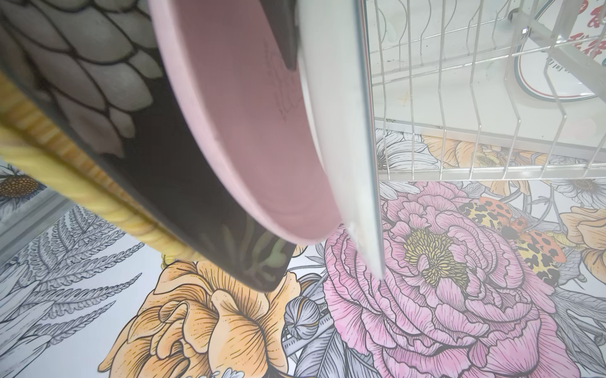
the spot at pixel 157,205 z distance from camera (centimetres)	8.4
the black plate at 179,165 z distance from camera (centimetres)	9.7
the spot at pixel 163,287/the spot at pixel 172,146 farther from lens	spot at pixel 163,287
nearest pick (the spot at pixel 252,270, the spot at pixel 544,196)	spot at pixel 252,270
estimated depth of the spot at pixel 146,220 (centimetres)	11.3
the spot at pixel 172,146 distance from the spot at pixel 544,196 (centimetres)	59.2
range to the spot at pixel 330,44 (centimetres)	6.2
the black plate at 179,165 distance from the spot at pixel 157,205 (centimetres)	2.0
